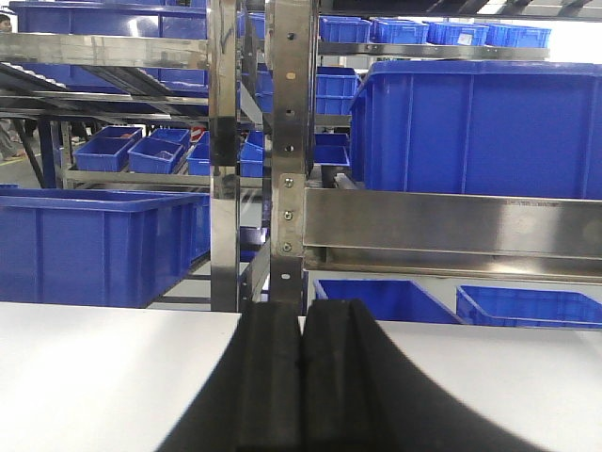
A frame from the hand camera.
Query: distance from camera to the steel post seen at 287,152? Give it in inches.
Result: 26.3 in
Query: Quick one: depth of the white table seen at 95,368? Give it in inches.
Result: 19.0 in
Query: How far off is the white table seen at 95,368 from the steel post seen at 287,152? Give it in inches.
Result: 14.3 in
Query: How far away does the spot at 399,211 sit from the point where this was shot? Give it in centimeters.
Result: 55.2 cm
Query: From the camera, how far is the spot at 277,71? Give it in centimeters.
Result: 64.3 cm
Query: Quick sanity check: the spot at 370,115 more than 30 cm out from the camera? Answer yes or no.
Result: yes
